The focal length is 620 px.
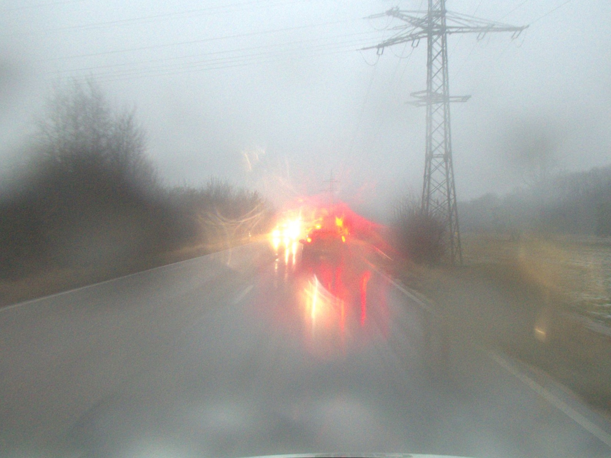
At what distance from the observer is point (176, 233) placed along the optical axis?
151 feet

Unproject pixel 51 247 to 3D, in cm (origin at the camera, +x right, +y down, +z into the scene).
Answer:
(-943, 67, 2334)

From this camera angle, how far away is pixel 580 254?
27.0 feet

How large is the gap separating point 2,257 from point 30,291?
293 inches

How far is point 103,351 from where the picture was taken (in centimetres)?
765

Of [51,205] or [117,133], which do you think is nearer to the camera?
[51,205]

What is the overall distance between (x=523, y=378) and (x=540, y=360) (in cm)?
72

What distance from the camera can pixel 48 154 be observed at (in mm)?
23935

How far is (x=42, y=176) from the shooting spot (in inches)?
898

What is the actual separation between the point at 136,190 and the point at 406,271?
58.6 feet

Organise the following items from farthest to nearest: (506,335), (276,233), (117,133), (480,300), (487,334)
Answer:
(276,233) → (117,133) → (480,300) → (487,334) → (506,335)

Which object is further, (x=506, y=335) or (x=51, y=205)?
(x=51, y=205)

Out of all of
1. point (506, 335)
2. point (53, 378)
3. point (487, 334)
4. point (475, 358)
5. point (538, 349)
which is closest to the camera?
point (53, 378)

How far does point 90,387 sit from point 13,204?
17130 mm

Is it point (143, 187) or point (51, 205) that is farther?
point (143, 187)

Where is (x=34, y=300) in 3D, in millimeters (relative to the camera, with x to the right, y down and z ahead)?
(-5316, 1344, 12372)

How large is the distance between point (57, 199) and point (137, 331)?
17041 millimetres

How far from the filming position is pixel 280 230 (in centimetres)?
7426

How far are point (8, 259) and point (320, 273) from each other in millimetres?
10178

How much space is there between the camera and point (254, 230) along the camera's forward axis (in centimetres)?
5871

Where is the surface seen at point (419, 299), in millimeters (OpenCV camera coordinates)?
(2463, 1458, 13242)

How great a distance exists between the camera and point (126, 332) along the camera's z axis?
900 cm

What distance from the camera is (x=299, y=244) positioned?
1967 centimetres
